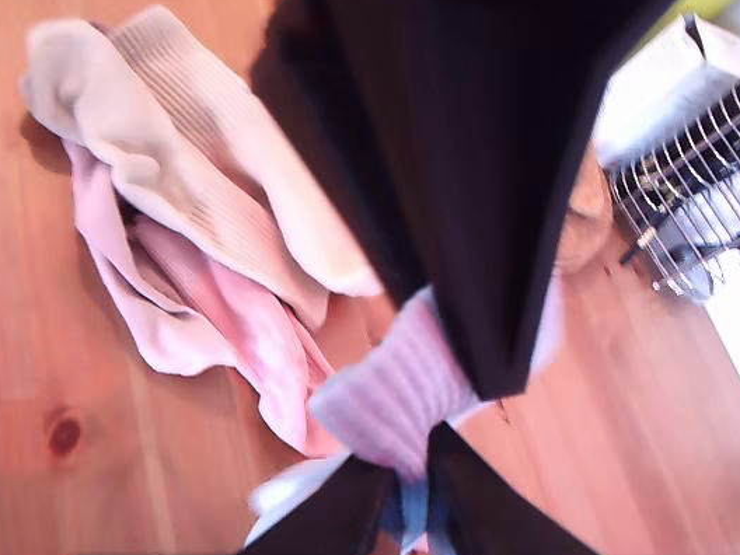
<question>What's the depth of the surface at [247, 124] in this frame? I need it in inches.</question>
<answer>around 15.3 in</answer>
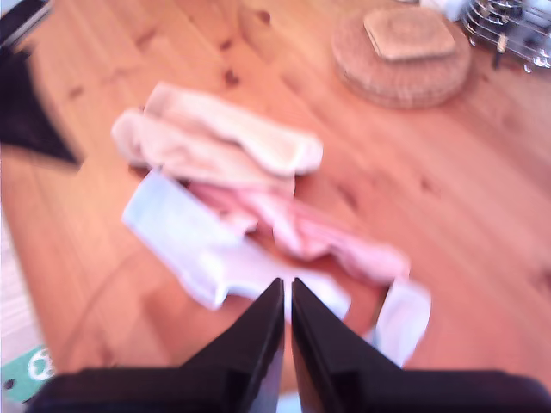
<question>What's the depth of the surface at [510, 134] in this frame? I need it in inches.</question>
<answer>around 18.7 in</answer>
